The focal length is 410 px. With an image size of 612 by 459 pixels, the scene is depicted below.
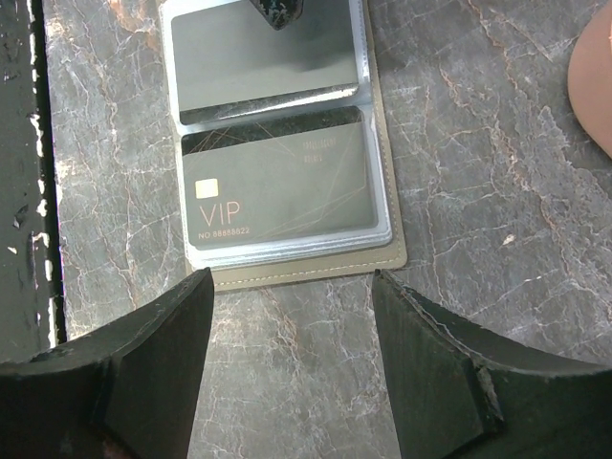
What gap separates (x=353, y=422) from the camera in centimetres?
19.1

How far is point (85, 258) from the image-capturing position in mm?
216

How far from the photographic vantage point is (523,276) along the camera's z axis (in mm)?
182

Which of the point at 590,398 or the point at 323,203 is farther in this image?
the point at 323,203

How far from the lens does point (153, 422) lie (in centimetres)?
8.5

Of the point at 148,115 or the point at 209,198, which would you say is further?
the point at 148,115

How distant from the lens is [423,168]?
0.190 meters

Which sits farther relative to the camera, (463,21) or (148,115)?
(148,115)

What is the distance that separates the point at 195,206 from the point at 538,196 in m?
0.154

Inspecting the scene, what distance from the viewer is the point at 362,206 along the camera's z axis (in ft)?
0.597

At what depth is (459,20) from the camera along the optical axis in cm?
19.0

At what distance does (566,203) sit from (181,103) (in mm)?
181

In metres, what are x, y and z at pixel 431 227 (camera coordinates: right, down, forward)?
(0.057, -0.001, 0.189)

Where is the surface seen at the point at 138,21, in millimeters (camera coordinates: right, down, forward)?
(-89, -110, 216)

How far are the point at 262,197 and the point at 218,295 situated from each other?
55 millimetres

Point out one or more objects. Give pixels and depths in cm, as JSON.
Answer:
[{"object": "plain dark card", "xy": [256, 57], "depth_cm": 19.2}, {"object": "pink tray", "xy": [605, 115], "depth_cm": 15.6}, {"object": "VIP card", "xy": [280, 186], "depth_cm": 18.7}]

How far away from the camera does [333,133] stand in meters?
0.185

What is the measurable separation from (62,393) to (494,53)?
20.5 cm
